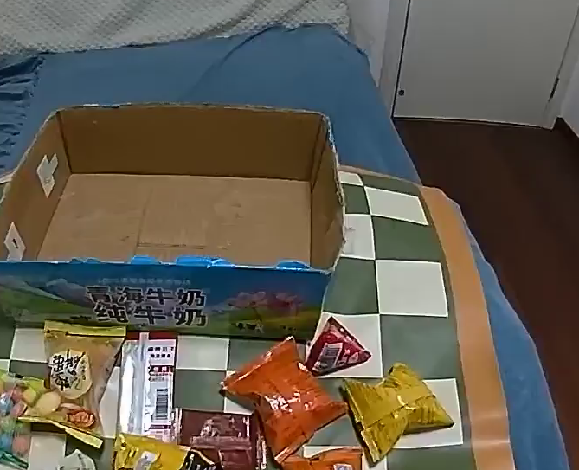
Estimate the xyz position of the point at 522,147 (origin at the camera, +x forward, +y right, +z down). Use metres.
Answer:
(2.133, 0.968, -0.418)

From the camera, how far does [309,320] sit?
0.966 ft

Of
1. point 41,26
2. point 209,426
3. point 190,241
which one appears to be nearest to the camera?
point 209,426

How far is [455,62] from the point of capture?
2.027m

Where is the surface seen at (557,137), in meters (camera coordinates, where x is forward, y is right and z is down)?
(2.250, 1.207, -0.517)

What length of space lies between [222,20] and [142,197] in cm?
150.0

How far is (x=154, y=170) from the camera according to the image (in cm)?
41.1

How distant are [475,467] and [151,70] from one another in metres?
1.518

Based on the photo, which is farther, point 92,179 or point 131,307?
point 92,179

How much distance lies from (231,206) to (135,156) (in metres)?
0.087

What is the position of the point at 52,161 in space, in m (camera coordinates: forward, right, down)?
(0.369, -0.171, -0.062)

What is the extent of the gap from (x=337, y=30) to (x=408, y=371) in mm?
1713

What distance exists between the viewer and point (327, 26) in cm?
177.0

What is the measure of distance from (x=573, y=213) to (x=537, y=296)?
0.527m

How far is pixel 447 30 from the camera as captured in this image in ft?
6.321

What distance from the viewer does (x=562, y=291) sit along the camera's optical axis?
156.0cm

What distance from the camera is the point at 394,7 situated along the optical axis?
184.7 cm

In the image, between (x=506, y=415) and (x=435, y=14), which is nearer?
(x=506, y=415)

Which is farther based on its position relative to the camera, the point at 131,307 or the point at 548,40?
the point at 548,40

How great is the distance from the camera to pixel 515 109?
7.205 ft

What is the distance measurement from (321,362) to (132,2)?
1671mm

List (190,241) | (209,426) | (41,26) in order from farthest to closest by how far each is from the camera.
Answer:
1. (41,26)
2. (190,241)
3. (209,426)

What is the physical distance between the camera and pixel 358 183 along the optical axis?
43.9 cm
